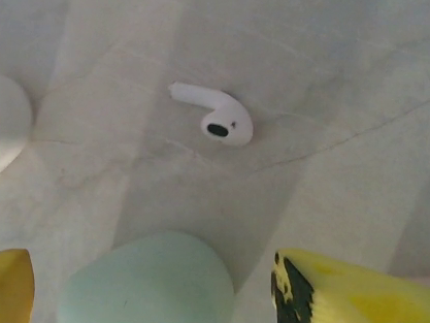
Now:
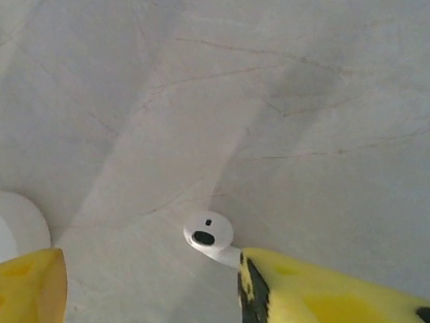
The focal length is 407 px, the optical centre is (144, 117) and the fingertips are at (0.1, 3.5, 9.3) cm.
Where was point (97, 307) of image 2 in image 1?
[80, 160]
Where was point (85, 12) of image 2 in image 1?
out of view
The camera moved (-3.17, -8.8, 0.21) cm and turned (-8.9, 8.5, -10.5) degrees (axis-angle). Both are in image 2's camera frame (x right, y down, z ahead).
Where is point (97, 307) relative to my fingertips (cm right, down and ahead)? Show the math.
In image 1: (80, 160)
Lens distortion: small
Without the rotation = (80, 160) rotated by (8.9, -8.5, 10.5) degrees = (15, 79)
Shift in y = 79 - 307 = -228 px
Pixels from centre = 79 - 117 = -38 px
Depth = (focal length * move down - pixels from centre * move ahead) / shift = (407 * (-8.8) - (-38) * 0.21) / (-228) = (-3581.6 - (-7.98)) / (-228) = -3573.62 / (-228) = 15.7 cm
Right of the camera = (x - centre x) * depth / focal length = (97 - 144) * 15.7 / 407 = -1.8 cm
Down from the camera = (y - centre y) * depth / focal length = (307 - 117) * 15.7 / 407 = 7.3 cm
Offset = (right, down, depth) - fingertips = (-1.8, 7.3, 15.7) - (0.1, 3.5, 9.3) = (-1.9, 3.8, 6.4) cm
Between the fingers? no
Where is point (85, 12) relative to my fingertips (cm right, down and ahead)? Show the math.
In image 1: out of view, so can't triangulate
Estimated depth: about 14.9 cm
Right of the camera = (x - centre x) * depth / focal length = (85 - 144) * 14.9 / 407 = -2.2 cm
Down from the camera = (y - centre y) * depth / focal length = (12 - 117) * 14.9 / 407 = -3.8 cm
Offset = (right, down, depth) - fingertips = (-2.2, -3.8, 14.9) - (0.1, 3.5, 9.3) = (-2.3, -7.3, 5.6) cm
Between the fingers? no
